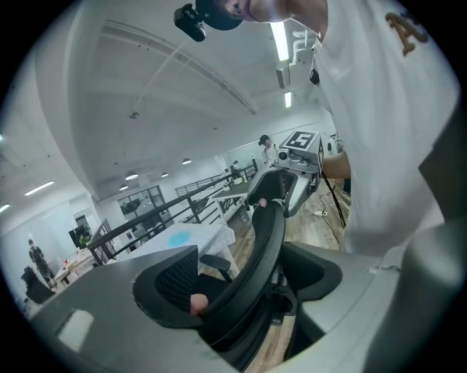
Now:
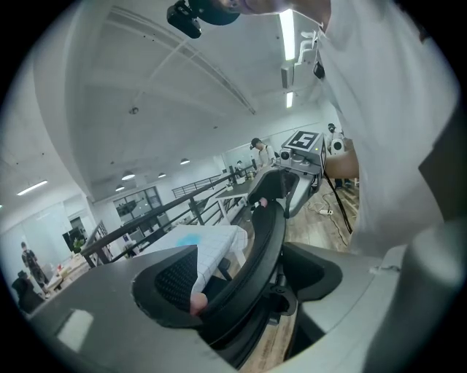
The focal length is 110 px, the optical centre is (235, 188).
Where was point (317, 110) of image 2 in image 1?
[317, 109]
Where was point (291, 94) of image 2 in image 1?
[289, 94]
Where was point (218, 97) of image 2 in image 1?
[217, 99]
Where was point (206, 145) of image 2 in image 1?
[207, 145]
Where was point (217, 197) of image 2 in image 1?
[214, 197]
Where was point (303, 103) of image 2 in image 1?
[302, 102]
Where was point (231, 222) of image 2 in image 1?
[228, 221]
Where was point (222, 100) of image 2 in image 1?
[221, 101]
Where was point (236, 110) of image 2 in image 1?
[235, 110]
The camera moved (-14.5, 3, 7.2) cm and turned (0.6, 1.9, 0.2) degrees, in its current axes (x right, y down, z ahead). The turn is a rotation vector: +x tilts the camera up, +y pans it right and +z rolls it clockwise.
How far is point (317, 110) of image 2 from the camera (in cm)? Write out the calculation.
In image 1: (317, 109)
Lens distortion: too large to triangulate
Estimated depth: about 331.9 cm
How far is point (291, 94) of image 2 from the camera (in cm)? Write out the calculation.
In image 1: (289, 94)
Lens distortion: too large to triangulate
Estimated depth: about 231.2 cm
